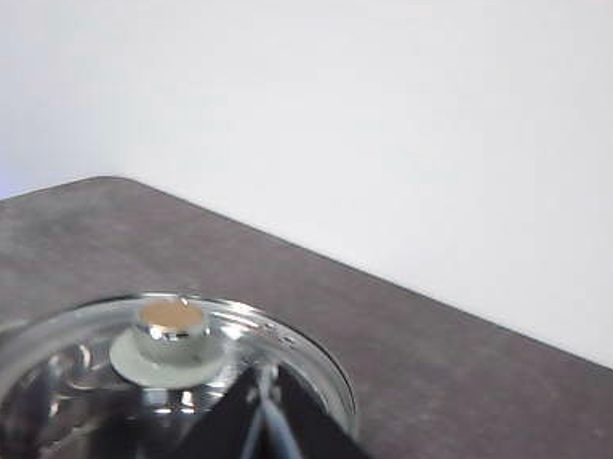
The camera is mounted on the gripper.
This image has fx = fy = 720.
Is the lid near (87, 400) nearer the camera than the knob near (172, 331), or is it the reverse? Use a full sentence.
Answer: Of the lid near (87, 400) and the knob near (172, 331), the camera is closer to the knob.
What's the range from the camera to the point at (223, 408)? Use a full sentence.
Answer: The depth at the point at (223, 408) is 109 millimeters.
depth of the point at (309, 344)
Use a full sentence.
Answer: The camera sees the point at (309, 344) at a depth of 521 millimeters.
